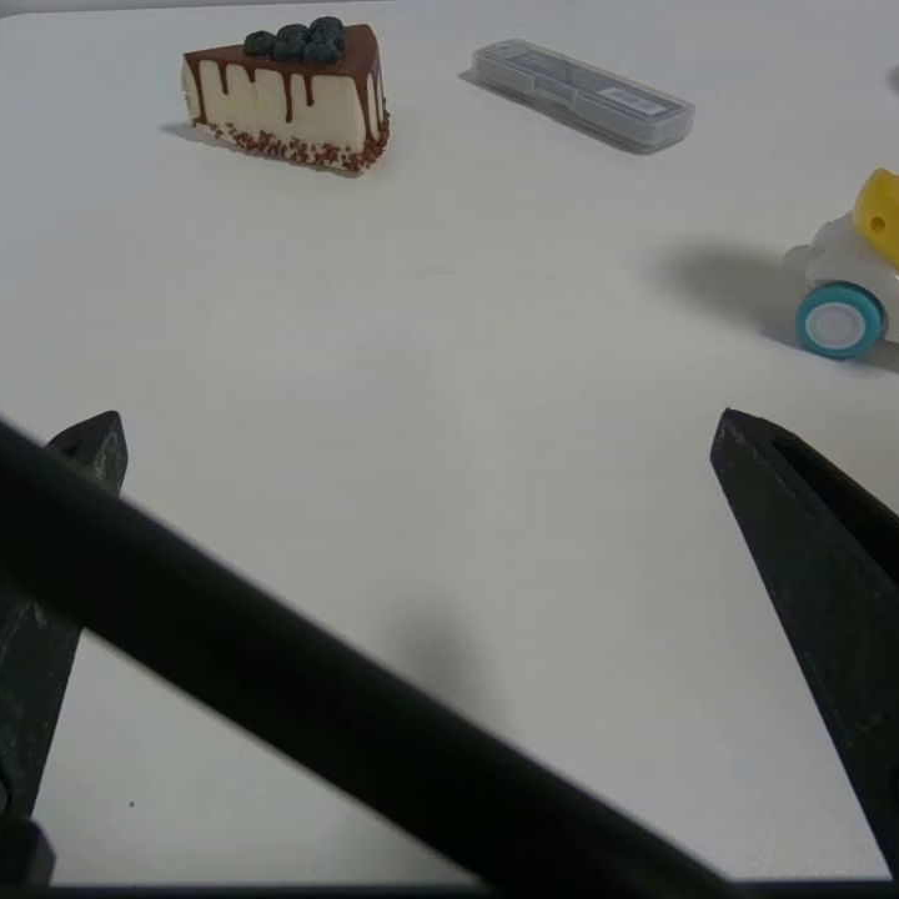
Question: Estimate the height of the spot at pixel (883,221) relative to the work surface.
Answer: Relative to the work surface, the height of the spot at pixel (883,221) is 4.6 centimeters.

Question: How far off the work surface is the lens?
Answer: The camera is 17.2 centimeters above the work surface.

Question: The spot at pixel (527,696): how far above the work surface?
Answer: The spot at pixel (527,696) is 0.0 centimeters above the work surface.

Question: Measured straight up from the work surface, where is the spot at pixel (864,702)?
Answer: Relative to the work surface, the height of the spot at pixel (864,702) is 8.9 centimeters.

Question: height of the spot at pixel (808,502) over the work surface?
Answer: Measured up from the work surface, the spot at pixel (808,502) is at 9.6 centimeters.

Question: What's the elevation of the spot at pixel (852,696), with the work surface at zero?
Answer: Relative to the work surface, the height of the spot at pixel (852,696) is 8.8 centimeters.

